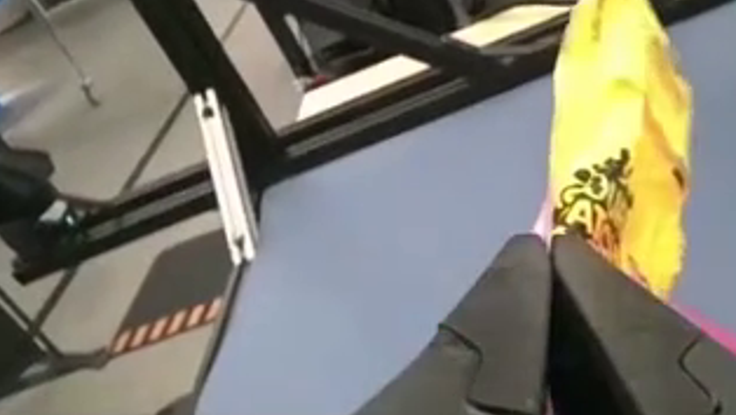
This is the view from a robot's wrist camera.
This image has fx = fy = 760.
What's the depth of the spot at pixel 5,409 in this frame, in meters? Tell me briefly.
The estimated depth of the spot at pixel 5,409 from the camera is 2.312 meters.
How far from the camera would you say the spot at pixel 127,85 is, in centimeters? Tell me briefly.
From the viewpoint of this photo, the spot at pixel 127,85 is 427.7 centimeters away.
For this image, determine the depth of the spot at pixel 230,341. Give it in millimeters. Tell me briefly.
Relative to the camera, the spot at pixel 230,341 sits at a depth of 544 millimeters.
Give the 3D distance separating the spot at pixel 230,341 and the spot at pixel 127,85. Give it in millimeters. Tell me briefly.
Straight-line distance, the spot at pixel 230,341 to the spot at pixel 127,85: 3989 millimeters.
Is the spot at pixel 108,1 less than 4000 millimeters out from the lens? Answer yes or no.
No
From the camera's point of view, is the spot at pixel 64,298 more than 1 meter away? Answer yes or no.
Yes
